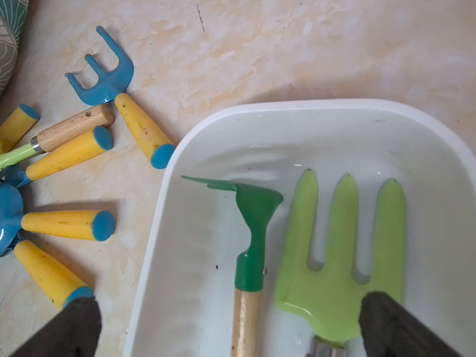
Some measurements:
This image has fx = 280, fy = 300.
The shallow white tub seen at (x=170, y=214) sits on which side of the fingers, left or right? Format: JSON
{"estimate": "left"}

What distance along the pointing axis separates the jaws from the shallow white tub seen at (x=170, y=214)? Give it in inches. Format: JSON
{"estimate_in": 3.4}

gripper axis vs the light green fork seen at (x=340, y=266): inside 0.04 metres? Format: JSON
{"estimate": false}

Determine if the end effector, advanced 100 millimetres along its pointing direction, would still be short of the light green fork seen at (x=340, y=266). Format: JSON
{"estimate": false}

